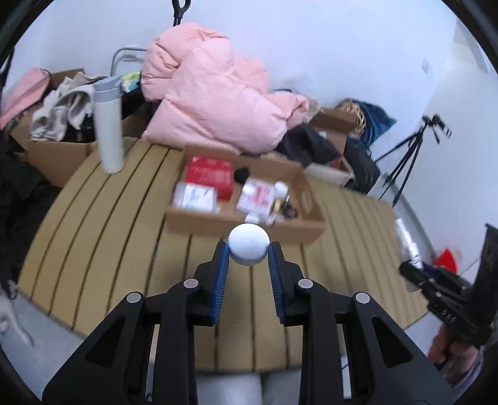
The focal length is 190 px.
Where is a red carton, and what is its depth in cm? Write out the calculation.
Position in the image: (210, 174)
Opposite edges: (185, 169), (233, 183)
Size in pixels = √((233 - 185)² + (183 - 169)²) = 50 px
Physical size ≈ 10.9 cm
Distance = focal length × physical size / size in pixels = 190 × 10.9 / 50 = 41.4 cm
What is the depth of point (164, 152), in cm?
47.7
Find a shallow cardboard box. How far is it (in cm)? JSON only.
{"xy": [207, 222], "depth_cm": 31.0}
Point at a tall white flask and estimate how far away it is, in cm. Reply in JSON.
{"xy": [107, 125], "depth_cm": 29.0}
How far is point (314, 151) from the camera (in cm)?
57.5
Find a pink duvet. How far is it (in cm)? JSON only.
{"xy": [212, 97], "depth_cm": 41.7}
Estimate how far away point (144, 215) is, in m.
0.333
